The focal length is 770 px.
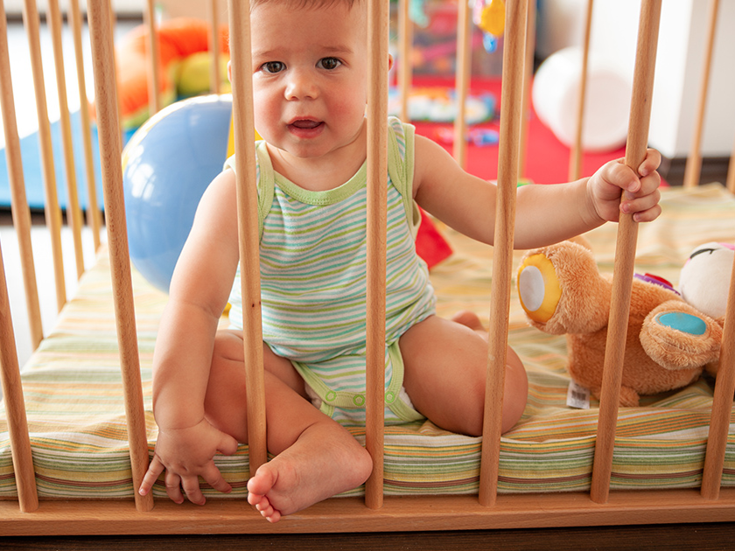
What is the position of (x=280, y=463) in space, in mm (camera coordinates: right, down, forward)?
(-80, 172, 707)

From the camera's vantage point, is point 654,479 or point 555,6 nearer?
point 654,479

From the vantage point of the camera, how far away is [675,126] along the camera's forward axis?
2.28m

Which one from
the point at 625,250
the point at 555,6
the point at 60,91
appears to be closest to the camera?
the point at 625,250

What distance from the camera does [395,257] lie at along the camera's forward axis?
872 millimetres

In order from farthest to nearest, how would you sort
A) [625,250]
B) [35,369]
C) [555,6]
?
[555,6] → [35,369] → [625,250]

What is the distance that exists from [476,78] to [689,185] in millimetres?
2216

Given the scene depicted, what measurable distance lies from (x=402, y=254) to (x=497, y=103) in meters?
2.46

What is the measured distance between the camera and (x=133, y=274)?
132cm

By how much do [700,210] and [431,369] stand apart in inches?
35.0

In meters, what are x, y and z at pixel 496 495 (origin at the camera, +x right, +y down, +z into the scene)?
(0.13, 0.23, 0.81)

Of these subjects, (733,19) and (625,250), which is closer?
(625,250)

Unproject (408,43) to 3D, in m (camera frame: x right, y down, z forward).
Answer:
(0.08, -0.43, 1.44)

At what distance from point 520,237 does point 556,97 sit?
75.5 inches

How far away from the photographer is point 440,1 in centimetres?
370

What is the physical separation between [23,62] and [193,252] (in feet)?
12.6

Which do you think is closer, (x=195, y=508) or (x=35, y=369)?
(x=195, y=508)

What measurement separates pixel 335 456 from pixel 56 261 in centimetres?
66

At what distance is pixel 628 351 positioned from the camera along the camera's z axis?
885 millimetres

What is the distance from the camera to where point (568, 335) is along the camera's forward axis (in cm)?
96

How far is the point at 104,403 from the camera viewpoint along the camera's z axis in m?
0.91

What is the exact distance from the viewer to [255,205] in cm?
64

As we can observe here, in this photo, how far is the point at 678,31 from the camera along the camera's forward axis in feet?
7.34
